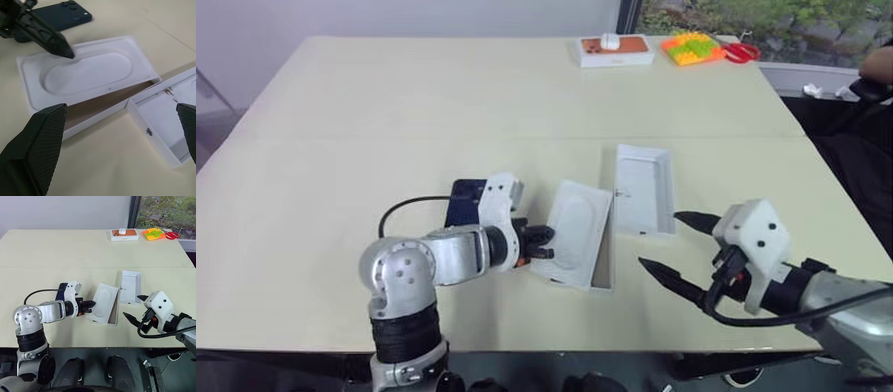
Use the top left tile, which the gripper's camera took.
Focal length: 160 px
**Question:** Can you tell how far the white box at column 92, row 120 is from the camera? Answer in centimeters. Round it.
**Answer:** Around 19 cm.

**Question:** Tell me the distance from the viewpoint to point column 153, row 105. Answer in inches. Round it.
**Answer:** 8 in or so.

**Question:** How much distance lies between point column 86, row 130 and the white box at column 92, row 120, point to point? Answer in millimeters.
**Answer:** roughly 14 mm

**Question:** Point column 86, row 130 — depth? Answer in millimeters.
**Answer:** Point column 86, row 130 sits about 193 mm away.

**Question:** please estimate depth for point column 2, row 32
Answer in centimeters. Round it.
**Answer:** Around 20 cm.

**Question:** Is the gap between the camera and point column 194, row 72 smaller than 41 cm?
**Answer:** Yes

